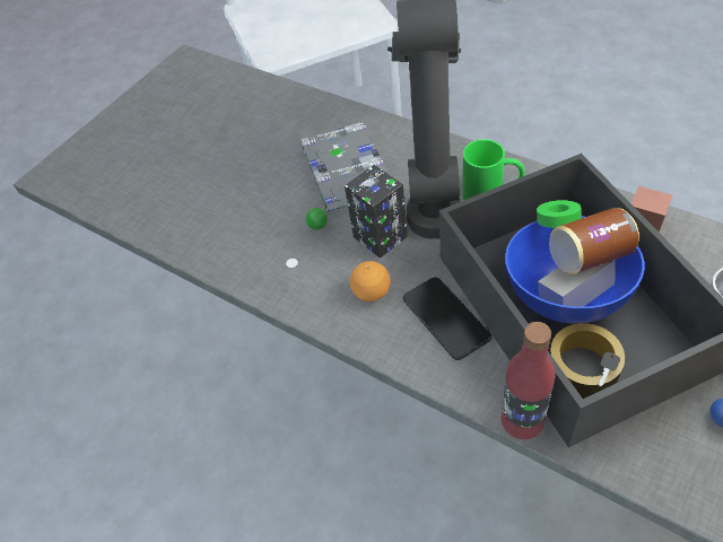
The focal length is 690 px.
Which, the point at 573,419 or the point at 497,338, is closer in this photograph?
the point at 573,419

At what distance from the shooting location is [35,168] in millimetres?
1436

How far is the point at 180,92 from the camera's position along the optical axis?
1.54 meters

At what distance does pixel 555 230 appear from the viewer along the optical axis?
1013mm

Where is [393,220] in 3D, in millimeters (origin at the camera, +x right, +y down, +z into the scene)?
(54, -84, 1154)

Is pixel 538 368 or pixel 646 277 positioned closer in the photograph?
pixel 538 368

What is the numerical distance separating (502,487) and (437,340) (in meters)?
0.70

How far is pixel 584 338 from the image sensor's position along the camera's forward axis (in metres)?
1.02

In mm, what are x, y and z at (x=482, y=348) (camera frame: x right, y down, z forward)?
(187, 119, 1064)

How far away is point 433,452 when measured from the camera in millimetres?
1680

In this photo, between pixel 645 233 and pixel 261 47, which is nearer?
pixel 645 233

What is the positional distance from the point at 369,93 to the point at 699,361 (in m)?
1.85

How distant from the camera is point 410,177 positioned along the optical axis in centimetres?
112.3

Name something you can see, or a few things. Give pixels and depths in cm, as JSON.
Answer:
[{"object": "bottle", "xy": [529, 384], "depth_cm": 85.3}, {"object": "mug", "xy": [485, 175], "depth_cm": 116.7}, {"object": "book", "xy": [340, 160], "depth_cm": 132.3}]

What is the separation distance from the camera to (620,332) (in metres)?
1.05

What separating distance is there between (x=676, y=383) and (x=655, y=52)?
1946 millimetres

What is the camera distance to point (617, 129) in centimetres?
229.5

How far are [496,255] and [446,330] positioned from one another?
17.4 centimetres
